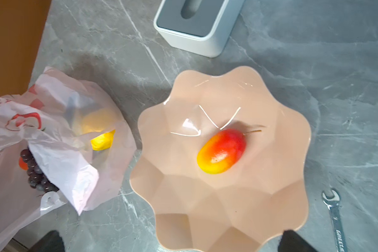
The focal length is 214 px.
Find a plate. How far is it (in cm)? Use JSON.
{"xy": [222, 215], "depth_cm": 31.1}
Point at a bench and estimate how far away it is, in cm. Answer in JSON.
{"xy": [371, 99], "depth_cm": 27.9}
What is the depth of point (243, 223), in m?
0.286
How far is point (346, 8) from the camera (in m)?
0.313
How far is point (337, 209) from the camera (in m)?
0.271
